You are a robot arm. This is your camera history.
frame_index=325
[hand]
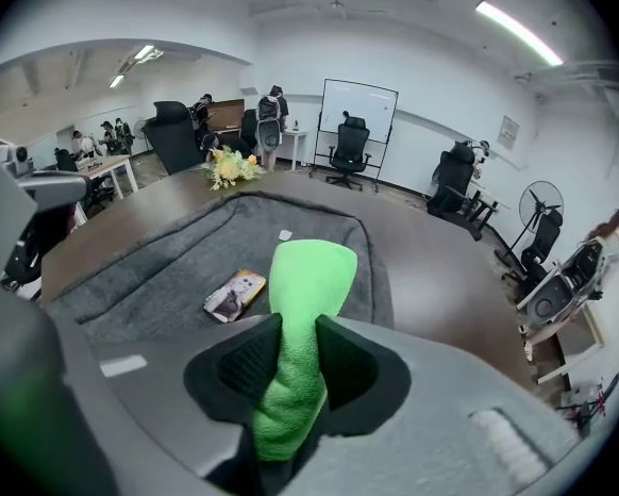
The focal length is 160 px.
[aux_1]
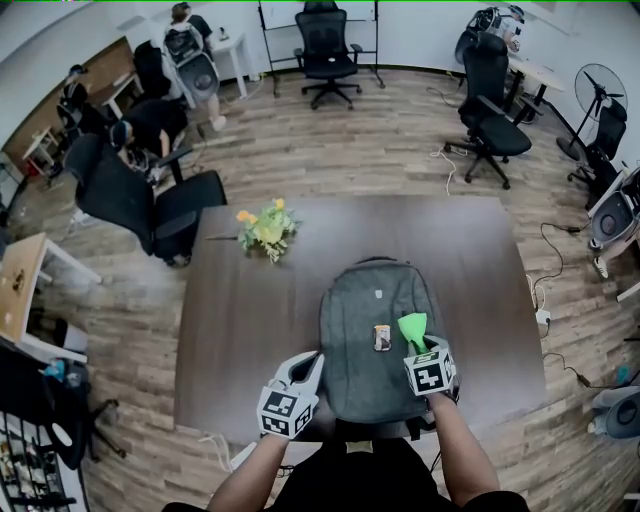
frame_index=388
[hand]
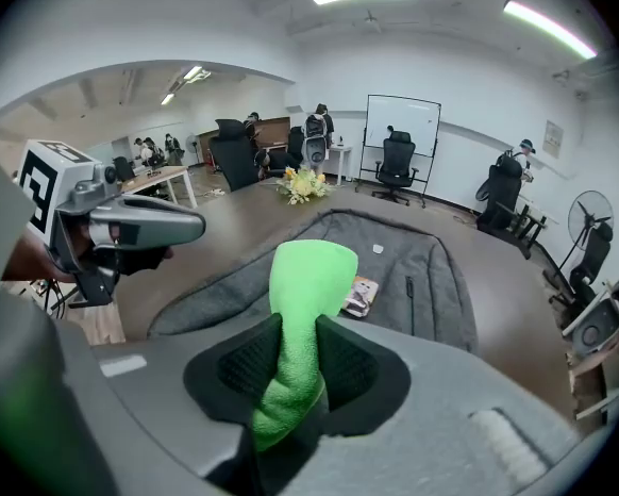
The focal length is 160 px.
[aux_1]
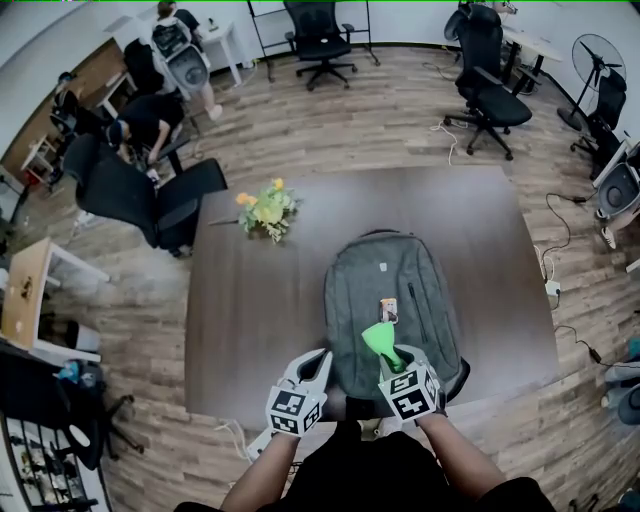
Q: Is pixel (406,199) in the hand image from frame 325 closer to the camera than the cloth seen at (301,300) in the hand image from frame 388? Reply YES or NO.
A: NO
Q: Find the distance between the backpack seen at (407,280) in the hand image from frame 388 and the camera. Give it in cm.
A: 22.9 cm
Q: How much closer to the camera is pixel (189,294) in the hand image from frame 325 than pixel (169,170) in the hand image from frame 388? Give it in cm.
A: 126.4 cm
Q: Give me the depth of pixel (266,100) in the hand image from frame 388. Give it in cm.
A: 297.9 cm
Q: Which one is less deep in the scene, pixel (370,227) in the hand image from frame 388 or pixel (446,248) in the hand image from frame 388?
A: pixel (446,248) in the hand image from frame 388
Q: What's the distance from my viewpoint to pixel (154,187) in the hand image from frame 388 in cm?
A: 227.9 cm
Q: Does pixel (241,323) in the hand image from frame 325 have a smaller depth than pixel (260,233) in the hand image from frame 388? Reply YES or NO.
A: YES
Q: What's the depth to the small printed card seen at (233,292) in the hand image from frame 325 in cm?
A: 16.4 cm
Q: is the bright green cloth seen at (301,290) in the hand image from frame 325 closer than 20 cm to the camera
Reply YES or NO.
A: YES
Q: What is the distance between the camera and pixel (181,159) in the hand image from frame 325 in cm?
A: 89.3 cm
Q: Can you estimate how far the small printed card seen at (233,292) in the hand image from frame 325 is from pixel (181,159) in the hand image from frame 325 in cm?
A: 133.9 cm
